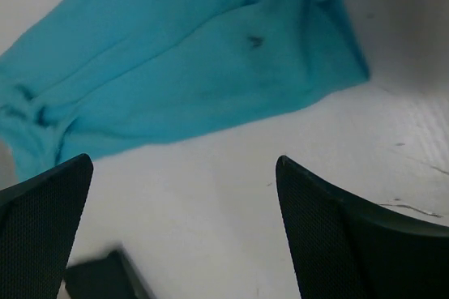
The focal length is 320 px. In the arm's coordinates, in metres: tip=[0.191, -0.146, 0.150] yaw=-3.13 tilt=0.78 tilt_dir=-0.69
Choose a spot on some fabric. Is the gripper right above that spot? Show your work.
Fabric: at (198, 32)
Where the gripper would land: (287, 95)
Error right in the image ≈ -0.081 m
Error up in the image ≈ 0.040 m
Image right, in the arm's axes = (cos(yaw), sin(yaw)) = (cos(-3.13), sin(-3.13)) = (-1.000, -0.012)
Image up, in the arm's axes = (-sin(yaw), cos(yaw)) = (0.012, -1.000)
Move = error right × image right + error up × image up = -0.081 × (-1.000, -0.012) + 0.040 × (0.012, -1.000) = (0.081, -0.039) m
Goal = tip + move = (0.191, -0.146) + (0.081, -0.039) = (0.272, -0.185) m
Distance to move = √(0.081² + (-0.039)²) = 0.090 m
Lined up (within 0.02 m)? 0.090 ≥ 0.02, so no
